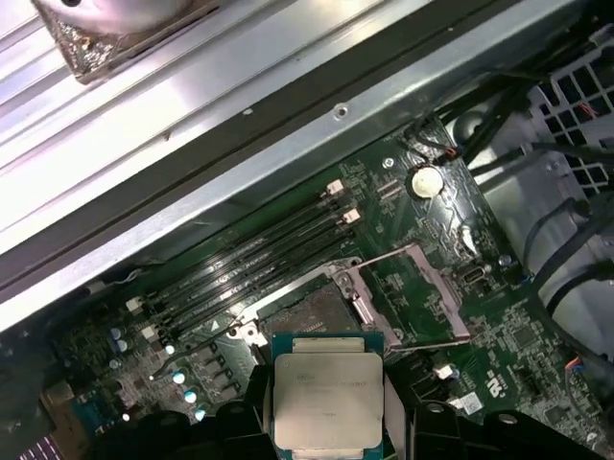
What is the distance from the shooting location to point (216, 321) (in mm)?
259

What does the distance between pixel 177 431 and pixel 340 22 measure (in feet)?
0.90

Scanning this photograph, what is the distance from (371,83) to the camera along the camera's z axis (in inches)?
4.08

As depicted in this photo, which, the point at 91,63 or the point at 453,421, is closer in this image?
the point at 453,421

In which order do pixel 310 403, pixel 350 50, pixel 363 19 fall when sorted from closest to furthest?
pixel 350 50
pixel 310 403
pixel 363 19

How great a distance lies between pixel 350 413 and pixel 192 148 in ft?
0.38

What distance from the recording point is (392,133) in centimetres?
25.3

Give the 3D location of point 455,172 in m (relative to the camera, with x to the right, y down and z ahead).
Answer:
(0.100, -0.043, 0.253)

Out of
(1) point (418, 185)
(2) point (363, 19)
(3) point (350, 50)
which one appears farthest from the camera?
(2) point (363, 19)

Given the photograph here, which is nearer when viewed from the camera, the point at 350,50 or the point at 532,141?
the point at 350,50

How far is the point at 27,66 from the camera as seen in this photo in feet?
0.92

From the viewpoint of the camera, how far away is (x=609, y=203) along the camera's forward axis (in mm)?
182

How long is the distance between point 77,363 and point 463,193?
0.29m

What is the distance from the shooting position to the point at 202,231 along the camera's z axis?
0.800ft

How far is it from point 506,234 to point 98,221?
257mm

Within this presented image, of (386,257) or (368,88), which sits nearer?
(368,88)

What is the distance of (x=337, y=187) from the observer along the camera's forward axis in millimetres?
236

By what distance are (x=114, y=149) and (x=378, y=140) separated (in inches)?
7.57

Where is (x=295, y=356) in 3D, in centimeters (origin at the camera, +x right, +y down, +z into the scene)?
(-0.4, 4.8, 14.9)

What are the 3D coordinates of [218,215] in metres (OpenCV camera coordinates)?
(-0.047, -0.011, 0.208)

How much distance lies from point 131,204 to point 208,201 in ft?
0.07

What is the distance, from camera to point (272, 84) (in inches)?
10.94

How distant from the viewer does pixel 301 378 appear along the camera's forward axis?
0.15 metres
